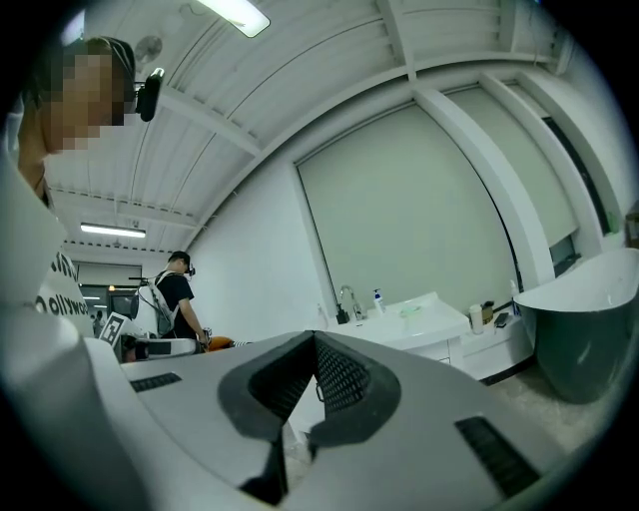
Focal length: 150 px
Operator: The vanity at (419, 329): less than 0.7 m from camera?
Robot: yes
